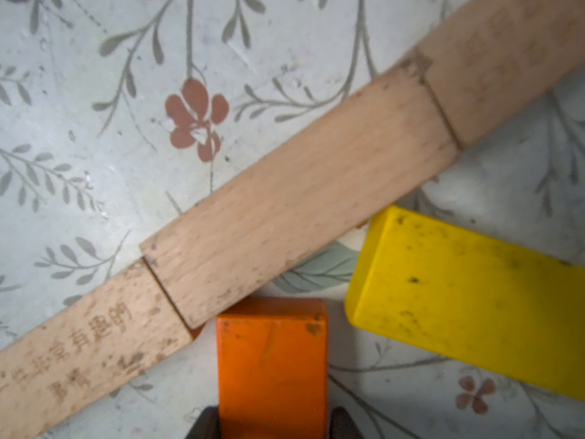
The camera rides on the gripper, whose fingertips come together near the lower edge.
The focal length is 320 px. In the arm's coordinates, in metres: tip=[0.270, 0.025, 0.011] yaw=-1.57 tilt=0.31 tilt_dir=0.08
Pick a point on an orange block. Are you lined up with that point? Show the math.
Orange block: at (273, 360)
Where the gripper would land: (278, 426)
Offset right in the image: about -0.002 m
Offset up in the image: about 0.024 m
Image right, in the arm's axes = (cos(yaw), sin(yaw)) = (cos(-1.57), sin(-1.57)) = (0.001, -1.000)
Image up, in the arm's axes = (-sin(yaw), cos(yaw)) = (1.000, 0.001)
Move = offset right * image right + offset up * image up = -0.002 * (0.001, -1.000) + 0.024 * (1.000, 0.001) = (0.024, 0.002) m
Goal = tip + move = (0.270, 0.025) + (0.024, 0.002) = (0.294, 0.027) m
Length of the move = sqrt(0.024^2 + 0.002^2) = 0.024 m
Lined up (within 0.02 m)? 0.024 >= 0.02, so no
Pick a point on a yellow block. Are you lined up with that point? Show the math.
Yellow block: at (527, 320)
Where the gripper would land: (278, 426)
Offset right in the image: about 0.060 m
Offset up in the image: about 0.037 m
Image right, in the arm's axes = (cos(yaw), sin(yaw)) = (cos(-1.57), sin(-1.57)) = (0.001, -1.000)
Image up, in the arm's axes = (-sin(yaw), cos(yaw)) = (1.000, 0.001)
Move = offset right * image right + offset up * image up = 0.060 * (0.001, -1.000) + 0.037 * (1.000, 0.001) = (0.037, -0.060) m
Goal = tip + move = (0.270, 0.025) + (0.037, -0.060) = (0.307, -0.035) m
Length of the move = sqrt(0.037^2 + (-0.060)^2) = 0.070 m
Lined up (within 0.02 m)? 0.070 >= 0.02, so no
